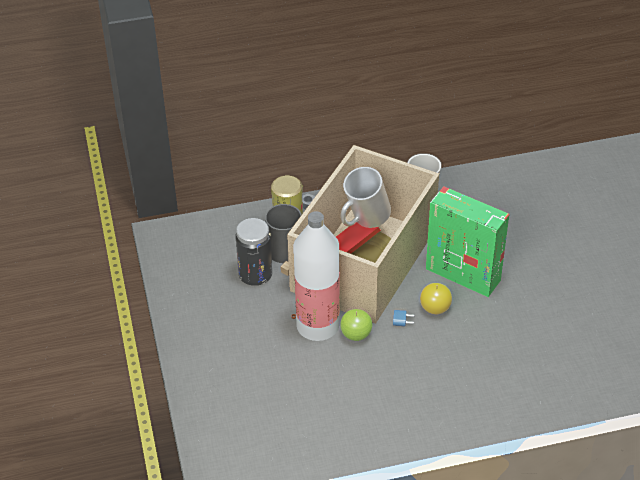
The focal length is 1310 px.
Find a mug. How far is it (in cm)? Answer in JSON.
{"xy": [281, 229], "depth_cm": 273.6}
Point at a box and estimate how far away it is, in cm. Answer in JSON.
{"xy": [466, 241], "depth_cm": 266.0}
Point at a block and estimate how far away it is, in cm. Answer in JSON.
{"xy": [355, 237], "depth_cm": 278.5}
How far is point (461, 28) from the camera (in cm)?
485.4
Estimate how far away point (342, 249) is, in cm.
278.7
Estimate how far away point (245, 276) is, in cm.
274.4
